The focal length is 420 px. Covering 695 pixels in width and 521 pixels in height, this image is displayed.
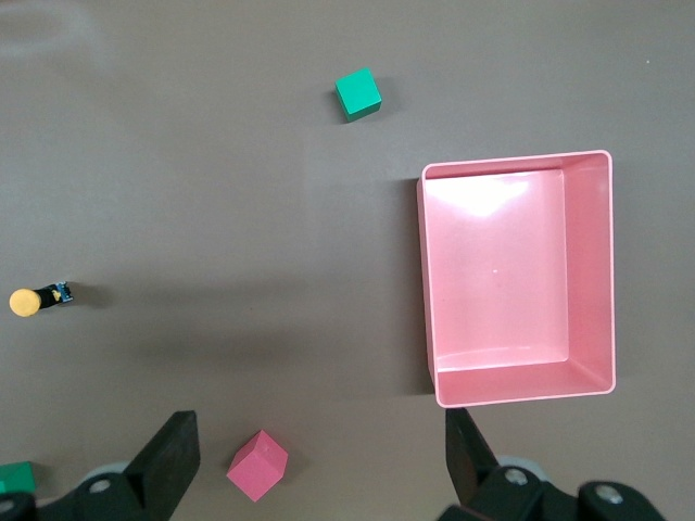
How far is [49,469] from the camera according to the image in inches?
26.37

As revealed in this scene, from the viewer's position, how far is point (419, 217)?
2.001ft

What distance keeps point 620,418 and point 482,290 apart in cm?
31.1

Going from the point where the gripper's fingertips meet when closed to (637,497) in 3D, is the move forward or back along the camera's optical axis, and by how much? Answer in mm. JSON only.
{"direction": "back", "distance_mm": 69}

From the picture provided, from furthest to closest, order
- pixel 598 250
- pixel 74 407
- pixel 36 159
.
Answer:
pixel 74 407
pixel 36 159
pixel 598 250

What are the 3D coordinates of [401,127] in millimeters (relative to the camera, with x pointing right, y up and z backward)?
(75, 198, -616)

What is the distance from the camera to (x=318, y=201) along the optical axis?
62.6cm

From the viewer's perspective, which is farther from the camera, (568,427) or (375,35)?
(568,427)

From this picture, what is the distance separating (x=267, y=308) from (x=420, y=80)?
1.335 ft

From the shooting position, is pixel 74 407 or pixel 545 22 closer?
pixel 545 22

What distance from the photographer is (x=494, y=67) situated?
0.605m

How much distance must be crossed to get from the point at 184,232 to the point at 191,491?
41.8 cm

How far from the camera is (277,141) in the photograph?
24.28 inches

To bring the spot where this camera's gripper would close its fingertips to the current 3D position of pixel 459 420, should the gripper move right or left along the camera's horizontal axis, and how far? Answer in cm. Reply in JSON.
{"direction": "right", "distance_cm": 4.6}

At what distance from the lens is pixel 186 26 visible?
23.49 inches

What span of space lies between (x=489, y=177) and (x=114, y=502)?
0.612m

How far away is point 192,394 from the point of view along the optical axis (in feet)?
2.154

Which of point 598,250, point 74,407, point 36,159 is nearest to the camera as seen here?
point 598,250

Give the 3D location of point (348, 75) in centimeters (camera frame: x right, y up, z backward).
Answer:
(-0.3, 27.1, -60.7)

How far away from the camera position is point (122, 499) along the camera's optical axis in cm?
9.7

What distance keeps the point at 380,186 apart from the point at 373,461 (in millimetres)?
436

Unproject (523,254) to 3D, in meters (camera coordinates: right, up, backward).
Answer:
(0.263, 0.012, -0.633)

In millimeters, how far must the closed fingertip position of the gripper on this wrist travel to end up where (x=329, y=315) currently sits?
482

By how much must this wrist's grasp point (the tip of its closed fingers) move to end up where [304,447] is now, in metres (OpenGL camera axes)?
(-0.062, -0.236, -0.504)

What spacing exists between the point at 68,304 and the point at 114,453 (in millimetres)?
249

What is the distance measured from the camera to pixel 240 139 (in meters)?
0.616
